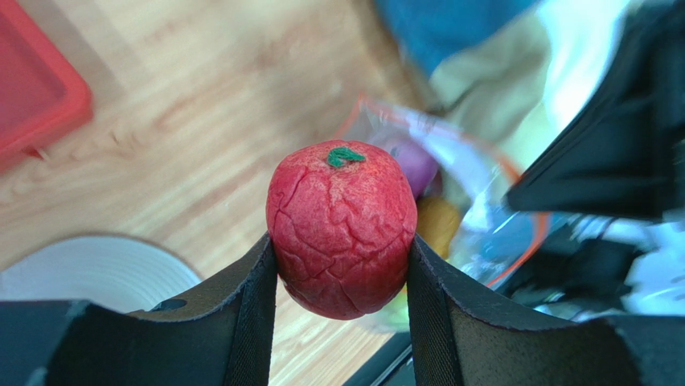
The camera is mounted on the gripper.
Q1. What's the range from the camera to the point at (186, 320), in meters?
A1. 0.06 m

Q2. How far from the camera would you say the point at (593, 80) is, in meters?
A2. 0.36 m

Q3. Need depth of the point at (209, 43) from the camera. [meters]
A3. 0.38 m

Q4. So how far away from us is the point at (88, 24) in this picture, in meters?
A4. 0.34 m

Q5. I'm checking: the point at (92, 39) further than 0.15 m from the camera? (yes/no)
A5. Yes

Q6. How far apart are the point at (300, 321) and the point at (593, 80) in real space, point to point, in meters?
A6. 0.41 m

